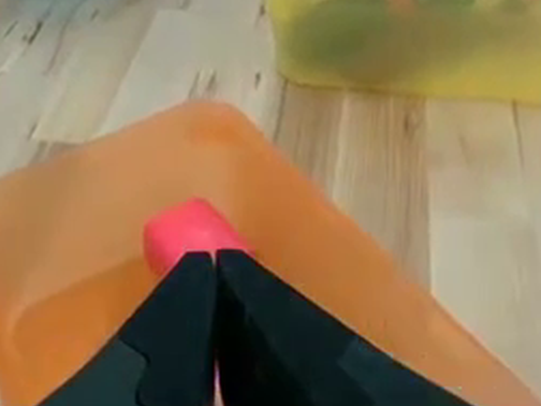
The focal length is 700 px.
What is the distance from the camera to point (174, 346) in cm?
7.2

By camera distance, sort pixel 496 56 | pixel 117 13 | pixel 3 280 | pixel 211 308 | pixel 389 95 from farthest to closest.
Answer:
pixel 117 13 > pixel 389 95 > pixel 496 56 > pixel 3 280 > pixel 211 308

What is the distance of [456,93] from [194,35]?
168mm

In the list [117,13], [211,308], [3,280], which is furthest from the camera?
[117,13]

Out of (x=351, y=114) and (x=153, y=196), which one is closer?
(x=153, y=196)

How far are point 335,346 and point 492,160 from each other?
1.014ft

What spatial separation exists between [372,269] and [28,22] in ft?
1.048

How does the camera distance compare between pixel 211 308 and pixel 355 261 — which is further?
pixel 355 261

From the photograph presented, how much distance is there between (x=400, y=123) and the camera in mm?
385

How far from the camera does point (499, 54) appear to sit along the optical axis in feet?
1.229

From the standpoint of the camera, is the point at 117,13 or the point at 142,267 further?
the point at 117,13

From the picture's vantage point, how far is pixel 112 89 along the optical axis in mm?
413

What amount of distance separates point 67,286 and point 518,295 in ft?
0.623

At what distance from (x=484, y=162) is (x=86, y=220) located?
19.7cm

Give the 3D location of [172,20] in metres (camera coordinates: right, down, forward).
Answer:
(-0.067, -0.125, 0.467)

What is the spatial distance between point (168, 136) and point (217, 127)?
0.024 m

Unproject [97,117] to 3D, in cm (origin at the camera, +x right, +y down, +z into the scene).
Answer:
(-10.1, -5.0, 39.4)

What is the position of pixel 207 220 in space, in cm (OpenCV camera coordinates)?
(-2.7, 0.7, 28.7)

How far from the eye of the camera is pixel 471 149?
370mm

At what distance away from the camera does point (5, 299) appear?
0.291m

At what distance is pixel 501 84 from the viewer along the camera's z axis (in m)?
0.389

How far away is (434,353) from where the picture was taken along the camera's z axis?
278 millimetres

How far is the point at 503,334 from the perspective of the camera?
291 mm
